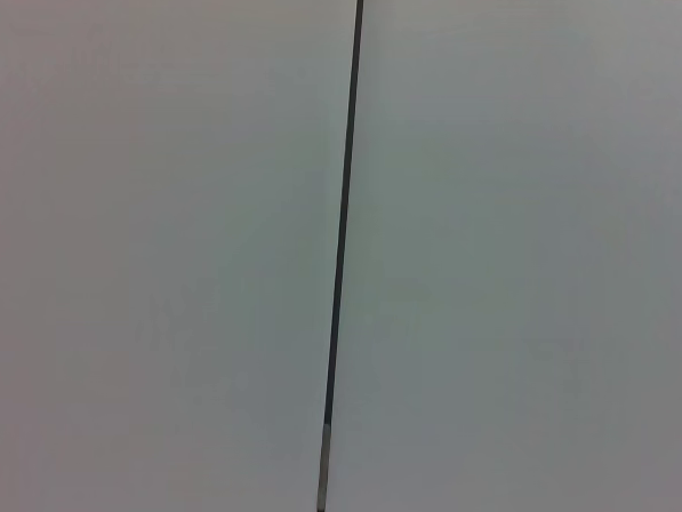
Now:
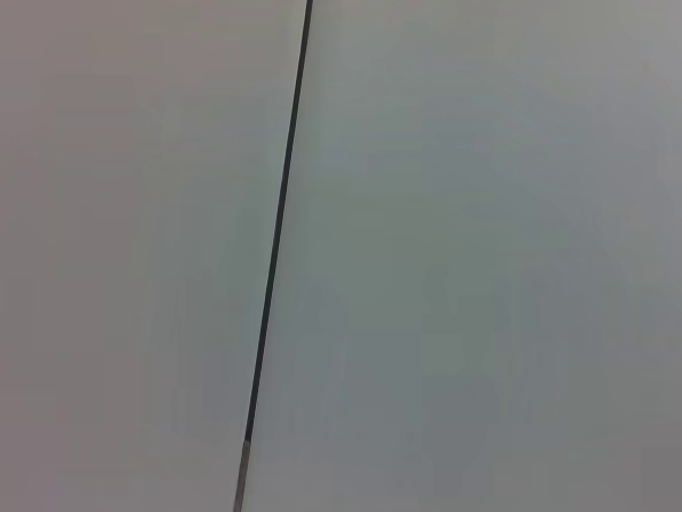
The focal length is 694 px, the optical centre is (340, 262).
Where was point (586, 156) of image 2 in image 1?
out of view
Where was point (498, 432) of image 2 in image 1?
[621, 399]
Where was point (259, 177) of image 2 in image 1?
[323, 119]
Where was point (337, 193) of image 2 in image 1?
[413, 133]
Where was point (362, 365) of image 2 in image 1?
[454, 329]
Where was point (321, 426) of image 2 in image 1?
[411, 401]
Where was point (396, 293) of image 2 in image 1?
[489, 244]
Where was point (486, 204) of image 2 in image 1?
[590, 132]
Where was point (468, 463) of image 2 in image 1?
[588, 436]
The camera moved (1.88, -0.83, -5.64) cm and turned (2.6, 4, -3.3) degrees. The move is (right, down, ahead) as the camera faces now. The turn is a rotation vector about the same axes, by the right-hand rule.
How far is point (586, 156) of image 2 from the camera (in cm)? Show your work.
Same point in image 1: out of view, so can't triangulate
Depth ≈ 45.2 cm
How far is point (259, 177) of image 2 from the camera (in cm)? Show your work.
Same point in image 1: (323, 119)
Lens distortion: small
With the camera's turn undone = (323, 119) rotated by (-2.6, -4, 3.3) degrees = (282, 149)
Parallax in y = 149 − 177 = -28 px
Pixels from centre = 149 − 262 = -113 px
Depth = (focal length × move down − pixels from centre × move ahead) / parallax = (694 × (-0.83) − (-113) × (-5.64)) / (-28) = (-576.02 − 637.32) / (-28) = -1213.34 / (-28) = 43.3 cm
